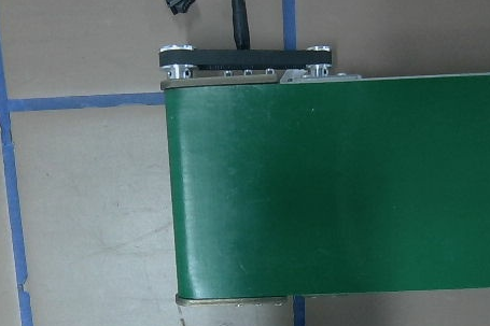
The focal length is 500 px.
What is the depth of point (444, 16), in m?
0.396
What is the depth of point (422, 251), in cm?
35.5
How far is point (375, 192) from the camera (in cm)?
35.0
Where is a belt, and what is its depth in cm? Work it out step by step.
Location: (376, 179)
Edge pixels: (372, 79), (383, 290)
Span in pixels = sqrt((383 - 372)^2 + (290 - 79)^2) = 211 px
Actual span: about 14.8 cm
Depth = focal length * actual span / span in pixels = 500 * 14.8 / 211 = 35.1 cm
